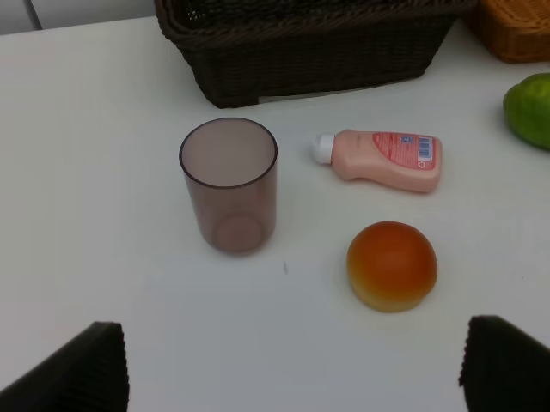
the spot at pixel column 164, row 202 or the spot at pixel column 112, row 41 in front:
The spot at pixel column 164, row 202.
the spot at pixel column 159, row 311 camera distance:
40 centimetres.
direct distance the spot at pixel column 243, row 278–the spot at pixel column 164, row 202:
10 centimetres.
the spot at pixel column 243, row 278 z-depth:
42 centimetres.
